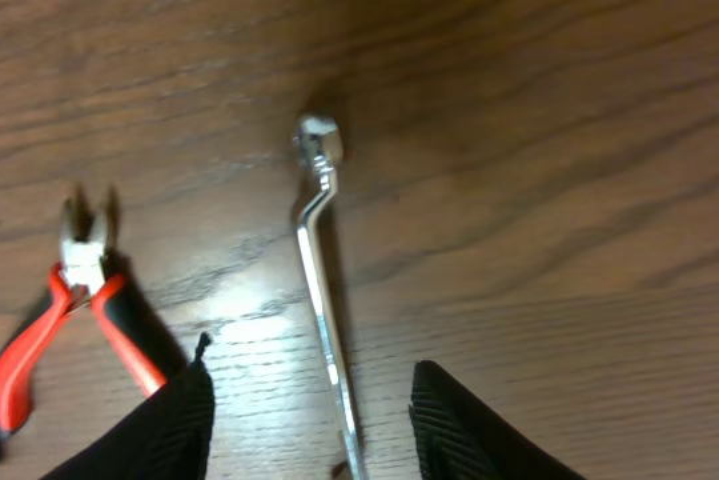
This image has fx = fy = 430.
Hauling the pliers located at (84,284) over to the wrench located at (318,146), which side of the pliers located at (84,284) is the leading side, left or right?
right
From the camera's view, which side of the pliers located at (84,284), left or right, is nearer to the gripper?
right
